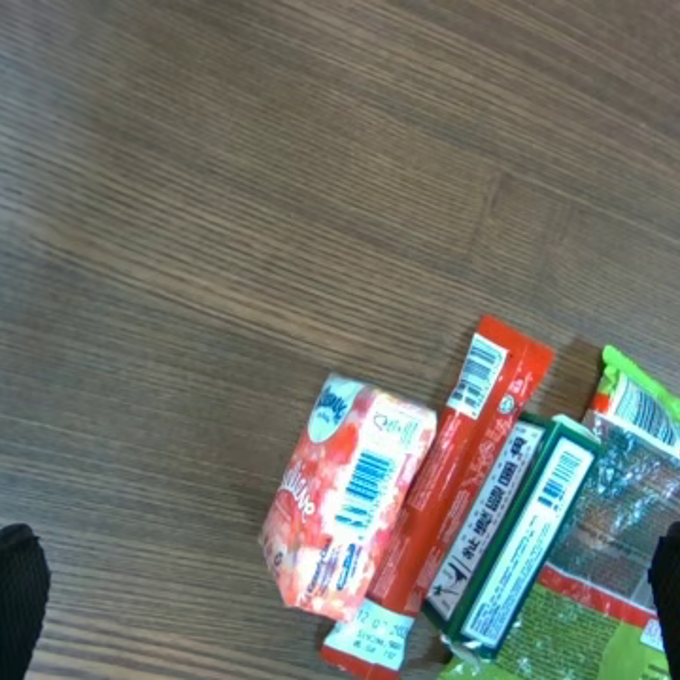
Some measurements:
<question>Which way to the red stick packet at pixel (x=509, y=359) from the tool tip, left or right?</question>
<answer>Pretty sure it's right.</answer>
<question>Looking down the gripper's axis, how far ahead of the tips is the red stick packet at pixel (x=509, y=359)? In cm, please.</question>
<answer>Around 15.4 cm to go.</answer>
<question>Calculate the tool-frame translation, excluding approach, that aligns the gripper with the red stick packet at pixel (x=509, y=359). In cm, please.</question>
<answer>Move 6.5 cm to the right and 4.6 cm down.</answer>
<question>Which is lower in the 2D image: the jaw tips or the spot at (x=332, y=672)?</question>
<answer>The spot at (x=332, y=672) is lower in the 2D image.</answer>
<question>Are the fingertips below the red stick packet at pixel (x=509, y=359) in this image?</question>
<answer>Yes.</answer>
